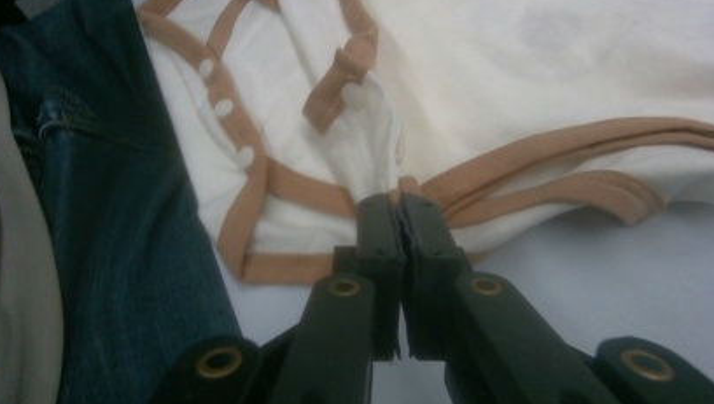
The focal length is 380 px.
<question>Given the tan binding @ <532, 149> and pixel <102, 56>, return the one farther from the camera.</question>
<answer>Pixel <102, 56> is the more distant one.</answer>
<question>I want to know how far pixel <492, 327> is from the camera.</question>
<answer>I'd estimate 5.9 cm.</answer>
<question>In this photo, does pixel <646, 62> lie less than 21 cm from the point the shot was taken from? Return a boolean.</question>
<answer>true</answer>
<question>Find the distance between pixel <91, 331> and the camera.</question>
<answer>Estimated at 21.1 cm.</answer>
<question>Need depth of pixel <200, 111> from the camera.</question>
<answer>About 16.7 cm from the camera.</answer>
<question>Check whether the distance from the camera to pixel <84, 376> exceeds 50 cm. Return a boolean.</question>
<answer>false</answer>
